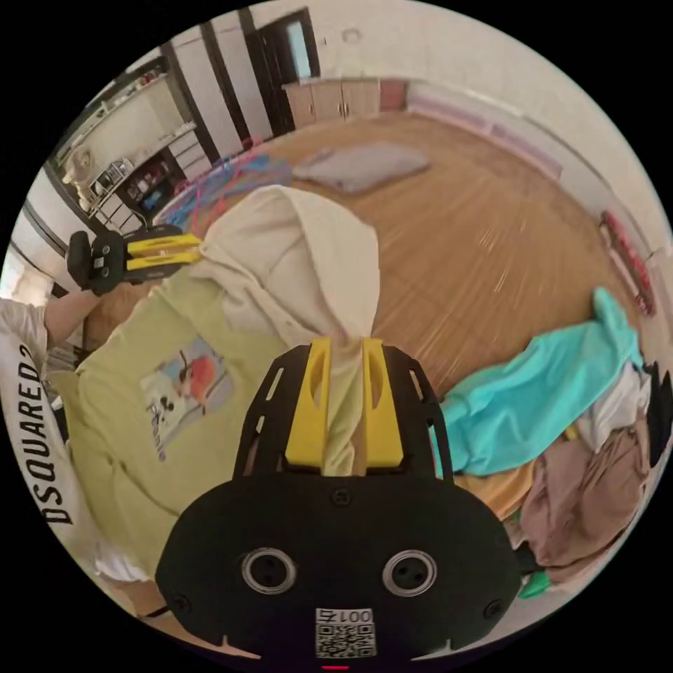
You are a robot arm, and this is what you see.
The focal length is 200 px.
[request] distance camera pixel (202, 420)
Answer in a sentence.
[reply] In camera coordinates, pixel (202, 420) has a depth of 24.9cm.
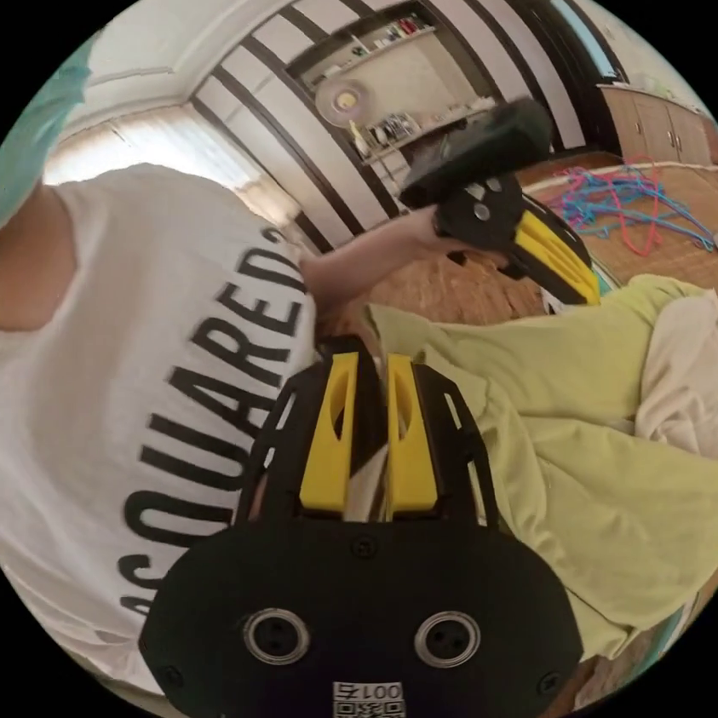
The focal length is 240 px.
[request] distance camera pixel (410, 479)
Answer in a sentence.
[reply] In camera coordinates, pixel (410, 479) has a depth of 6.5cm.
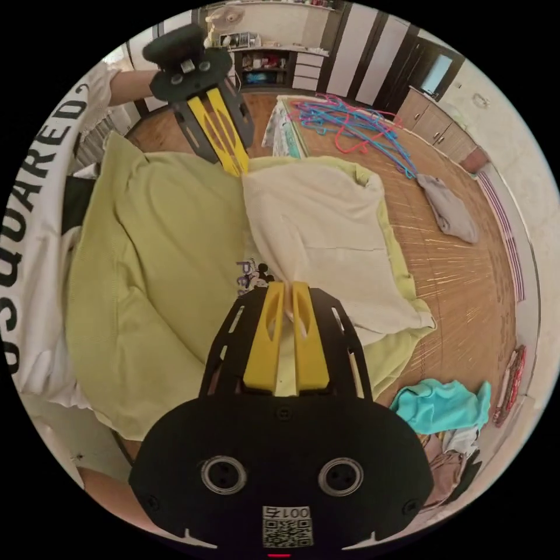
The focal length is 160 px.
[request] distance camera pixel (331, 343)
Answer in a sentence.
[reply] In camera coordinates, pixel (331, 343) has a depth of 7.4cm.
